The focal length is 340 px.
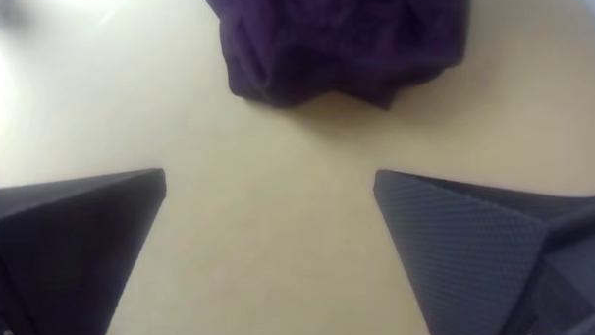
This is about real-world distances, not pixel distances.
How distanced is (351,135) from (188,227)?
0.547ft

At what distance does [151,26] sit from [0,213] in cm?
30.8

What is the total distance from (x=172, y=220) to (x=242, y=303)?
99 millimetres

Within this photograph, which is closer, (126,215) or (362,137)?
(126,215)

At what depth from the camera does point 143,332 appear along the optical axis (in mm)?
294

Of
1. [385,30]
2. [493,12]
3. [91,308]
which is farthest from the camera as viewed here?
[493,12]

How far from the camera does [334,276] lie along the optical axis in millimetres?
292

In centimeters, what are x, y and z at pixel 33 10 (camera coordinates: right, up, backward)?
(-33.3, 17.8, -29.3)

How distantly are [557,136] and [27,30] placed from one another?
2.087ft

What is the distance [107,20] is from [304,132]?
24.0 centimetres

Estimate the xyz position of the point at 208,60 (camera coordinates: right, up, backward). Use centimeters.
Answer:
(-8.2, 9.7, -29.1)

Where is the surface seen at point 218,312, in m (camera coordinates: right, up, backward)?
(-0.070, -0.141, -0.293)

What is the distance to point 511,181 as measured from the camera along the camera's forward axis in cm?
29.0

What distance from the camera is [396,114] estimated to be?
0.291 metres

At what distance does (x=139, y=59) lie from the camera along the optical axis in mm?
292

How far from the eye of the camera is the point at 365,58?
0.805 feet

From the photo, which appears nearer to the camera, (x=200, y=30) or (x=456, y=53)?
(x=456, y=53)

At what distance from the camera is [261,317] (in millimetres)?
293

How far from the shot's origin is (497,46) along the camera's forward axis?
289 mm

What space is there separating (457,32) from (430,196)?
21.9 centimetres

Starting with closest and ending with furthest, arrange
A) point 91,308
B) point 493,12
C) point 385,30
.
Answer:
point 91,308 → point 385,30 → point 493,12

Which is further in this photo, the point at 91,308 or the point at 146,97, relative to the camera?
the point at 146,97

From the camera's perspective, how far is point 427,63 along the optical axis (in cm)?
24.4
